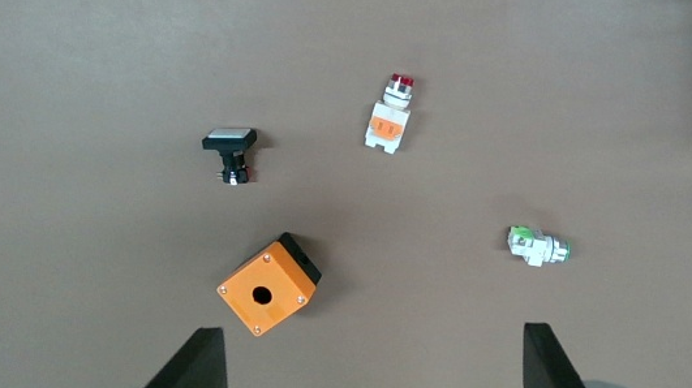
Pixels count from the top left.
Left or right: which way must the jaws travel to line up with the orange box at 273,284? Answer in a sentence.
To grasp the orange box at 273,284, the jaws have to slide left.
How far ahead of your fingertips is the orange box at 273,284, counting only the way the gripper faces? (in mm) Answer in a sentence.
To be level with the orange box at 273,284, the gripper must still advance 365 mm.
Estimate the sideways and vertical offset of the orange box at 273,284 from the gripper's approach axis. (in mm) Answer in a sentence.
To center the orange box at 273,284 on the tool axis, the gripper moves 136 mm left and 118 mm down.
